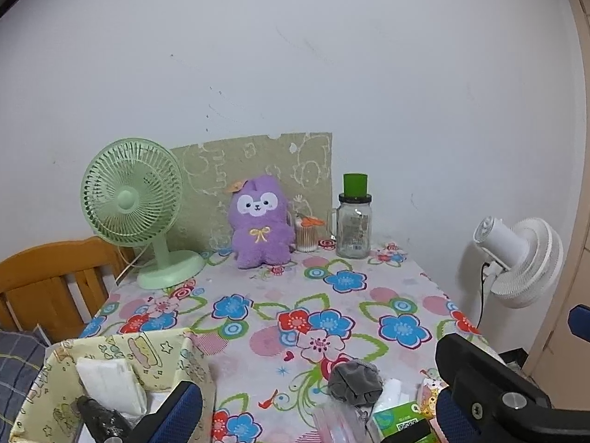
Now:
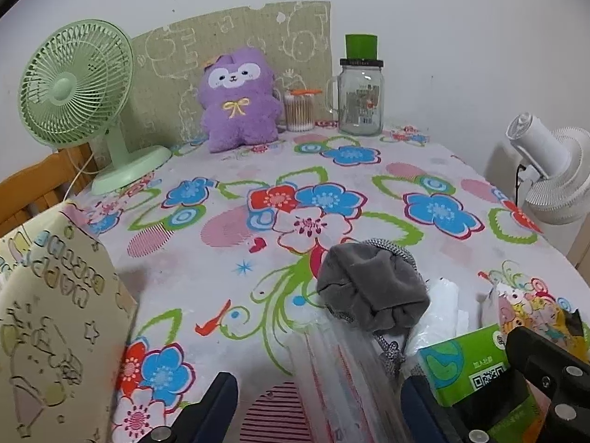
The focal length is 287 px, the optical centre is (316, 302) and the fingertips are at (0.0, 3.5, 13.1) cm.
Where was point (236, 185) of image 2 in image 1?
[266, 306]
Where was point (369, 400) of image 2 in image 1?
[351, 436]
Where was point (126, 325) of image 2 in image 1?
[213, 400]
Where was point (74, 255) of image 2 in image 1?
[196, 362]
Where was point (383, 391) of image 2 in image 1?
[359, 432]
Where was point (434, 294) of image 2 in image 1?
[385, 387]
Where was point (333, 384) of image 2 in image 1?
[336, 430]
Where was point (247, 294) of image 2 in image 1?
[286, 387]
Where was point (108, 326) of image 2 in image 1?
[208, 401]
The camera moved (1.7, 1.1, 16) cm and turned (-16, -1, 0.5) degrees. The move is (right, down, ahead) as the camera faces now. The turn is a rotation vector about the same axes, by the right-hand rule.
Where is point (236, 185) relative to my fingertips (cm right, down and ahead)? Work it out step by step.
Same point in image 1: (266, 306)
Lens distortion: too large to triangulate
Depth ≈ 30.5 cm
Right of the camera ≈ -9.4 cm
Down from the camera ≈ -13.7 cm
From the fingertips = (right, down, depth) − fingertips = (-9.4, -13.7, 30.5) − (0.0, 3.5, 13.1) = (-9.4, -17.2, 17.4) cm
Between the fingers? no
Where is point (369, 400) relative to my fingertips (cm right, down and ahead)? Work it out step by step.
Same point in image 1: (351, 436)
Lens distortion: too large to triangulate
Depth ≈ 12.7 cm
Right of the camera ≈ 2.4 cm
Down from the camera ≈ 4.6 cm
From the fingertips = (right, down, depth) − fingertips = (2.4, 4.6, 12.7) − (0.0, 3.5, 13.1) = (2.4, 1.1, -0.4) cm
Between the fingers? maybe
